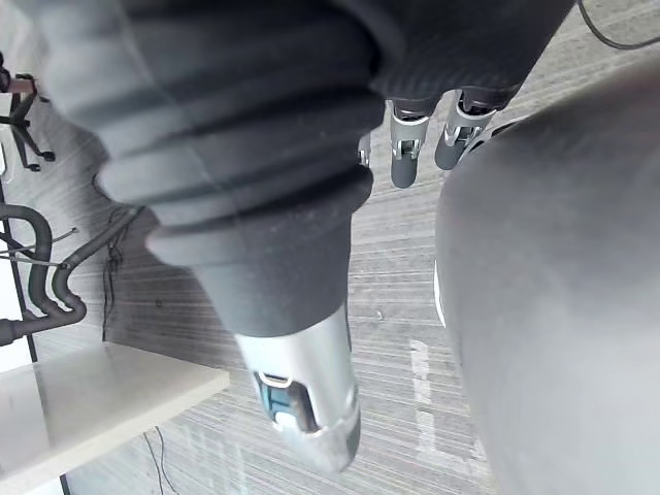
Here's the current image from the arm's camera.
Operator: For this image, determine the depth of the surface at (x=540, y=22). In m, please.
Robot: Approx. 0.066 m.
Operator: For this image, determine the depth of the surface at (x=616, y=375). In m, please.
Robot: Approx. 0.080 m.
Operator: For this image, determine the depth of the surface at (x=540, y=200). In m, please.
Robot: Approx. 0.103 m.
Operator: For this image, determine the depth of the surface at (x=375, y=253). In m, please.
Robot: Approx. 0.695 m.
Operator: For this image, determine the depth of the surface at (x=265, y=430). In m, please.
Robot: Approx. 1.033 m.
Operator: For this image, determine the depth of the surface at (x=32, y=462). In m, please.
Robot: Approx. 0.768 m.
